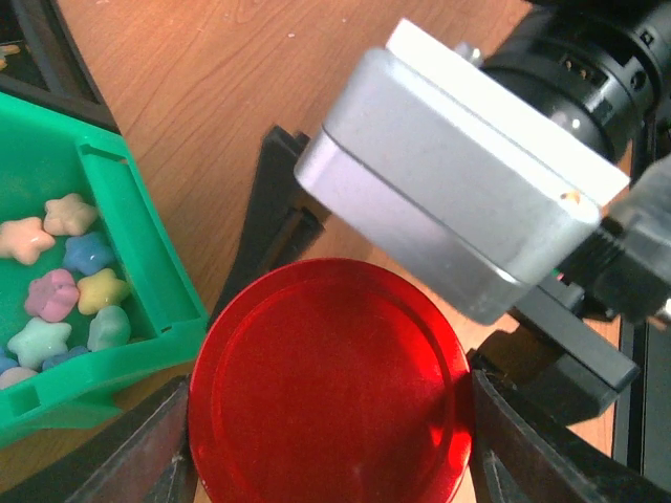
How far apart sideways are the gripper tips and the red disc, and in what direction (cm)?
Left 0.1 centimeters.
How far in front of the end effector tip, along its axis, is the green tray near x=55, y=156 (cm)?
10.5 centimeters.
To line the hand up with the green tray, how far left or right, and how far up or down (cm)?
Left 12.2 centimeters, up 3.5 centimeters.
